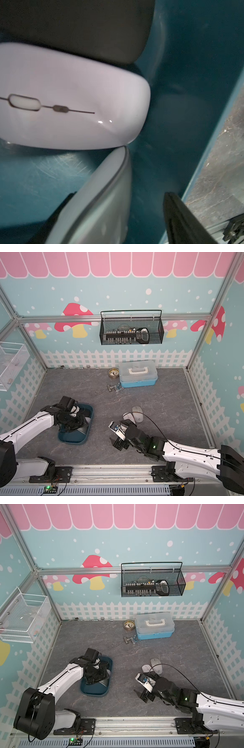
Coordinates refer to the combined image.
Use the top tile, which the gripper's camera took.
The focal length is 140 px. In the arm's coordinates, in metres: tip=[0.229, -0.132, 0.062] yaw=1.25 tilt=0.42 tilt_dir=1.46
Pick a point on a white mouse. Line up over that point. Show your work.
White mouse: at (64, 96)
Spot straight below the gripper: (99, 160)
Error right in the image ~ -0.025 m
Error up in the image ~ 0.065 m
Image right, in the arm's axes = (cos(yaw), sin(yaw)) = (cos(1.25), sin(1.25)) = (0.315, 0.949)
Image up, in the arm's axes = (-sin(yaw), cos(yaw)) = (-0.949, 0.315)
Move = error right * image right + error up * image up = -0.025 * (0.315, 0.949) + 0.065 * (-0.949, 0.315) = (-0.070, -0.003) m
Goal = tip + move = (0.229, -0.132) + (-0.070, -0.003) = (0.159, -0.135) m
Distance to move = sqrt((-0.070)**2 + (-0.003)**2) = 0.070 m
Lined up to begin with (within 0.02 m)? 0.070 >= 0.02, so no
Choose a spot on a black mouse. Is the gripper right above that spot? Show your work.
Black mouse: at (68, 26)
Spot straight below the gripper: (99, 160)
Error right in the image ~ -0.019 m
Error up in the image ~ 0.097 m
Image right, in the arm's axes = (cos(yaw), sin(yaw)) = (cos(1.25), sin(1.25)) = (0.315, 0.949)
Image up, in the arm's axes = (-sin(yaw), cos(yaw)) = (-0.949, 0.315)
Move = error right * image right + error up * image up = -0.019 * (0.315, 0.949) + 0.097 * (-0.949, 0.315) = (-0.098, 0.013) m
Goal = tip + move = (0.229, -0.132) + (-0.098, 0.013) = (0.131, -0.119) m
Distance to move = sqrt((-0.098)**2 + 0.013**2) = 0.099 m
Lined up (within 0.02 m)? 0.099 >= 0.02, so no
